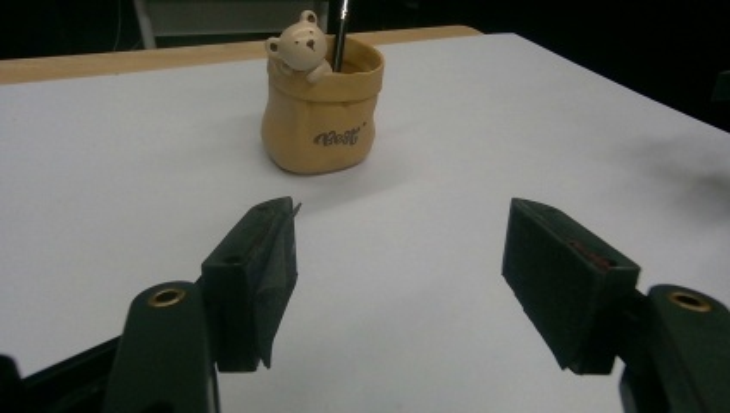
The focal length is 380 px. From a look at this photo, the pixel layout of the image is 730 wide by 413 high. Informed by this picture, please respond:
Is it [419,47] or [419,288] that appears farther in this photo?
[419,47]

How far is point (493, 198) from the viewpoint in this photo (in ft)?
0.955

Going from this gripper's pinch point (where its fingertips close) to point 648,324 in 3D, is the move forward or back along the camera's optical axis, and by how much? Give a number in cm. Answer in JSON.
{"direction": "back", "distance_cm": 5.1}

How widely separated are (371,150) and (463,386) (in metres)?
0.192

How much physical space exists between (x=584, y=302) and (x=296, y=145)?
0.693 feet

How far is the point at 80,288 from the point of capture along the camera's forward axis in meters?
0.179

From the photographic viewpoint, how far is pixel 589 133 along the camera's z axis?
403mm

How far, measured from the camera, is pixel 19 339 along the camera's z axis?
0.516 ft

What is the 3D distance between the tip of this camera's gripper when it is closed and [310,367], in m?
0.095

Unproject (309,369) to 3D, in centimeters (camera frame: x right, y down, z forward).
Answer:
(-2.6, 7.4, 17.0)

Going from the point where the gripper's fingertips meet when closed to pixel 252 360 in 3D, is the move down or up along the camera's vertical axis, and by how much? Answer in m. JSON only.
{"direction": "down", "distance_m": 0.023}

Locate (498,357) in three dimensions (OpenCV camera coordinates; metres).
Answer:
(0.068, 0.077, 0.192)

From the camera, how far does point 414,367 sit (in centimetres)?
18.0

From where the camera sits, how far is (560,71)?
53.5 cm

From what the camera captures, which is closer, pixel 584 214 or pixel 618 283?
pixel 618 283

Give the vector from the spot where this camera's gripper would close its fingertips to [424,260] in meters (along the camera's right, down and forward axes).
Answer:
(0.027, 0.026, 0.118)

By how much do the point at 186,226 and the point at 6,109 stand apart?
19.2 cm

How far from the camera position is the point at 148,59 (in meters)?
0.410

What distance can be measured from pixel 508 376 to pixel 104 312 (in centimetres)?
19.6

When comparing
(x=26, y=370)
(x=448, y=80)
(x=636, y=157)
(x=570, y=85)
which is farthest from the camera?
(x=570, y=85)

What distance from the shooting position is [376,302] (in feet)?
0.670

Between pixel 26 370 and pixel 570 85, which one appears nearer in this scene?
pixel 26 370

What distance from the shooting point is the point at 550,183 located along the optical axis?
0.320 meters

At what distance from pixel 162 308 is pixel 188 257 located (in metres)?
0.154

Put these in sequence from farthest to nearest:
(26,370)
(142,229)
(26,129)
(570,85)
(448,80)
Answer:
(570,85), (448,80), (26,129), (142,229), (26,370)

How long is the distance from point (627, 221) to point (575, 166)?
7.2 centimetres

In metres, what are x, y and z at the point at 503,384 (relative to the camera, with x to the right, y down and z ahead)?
(0.067, 0.087, 0.181)
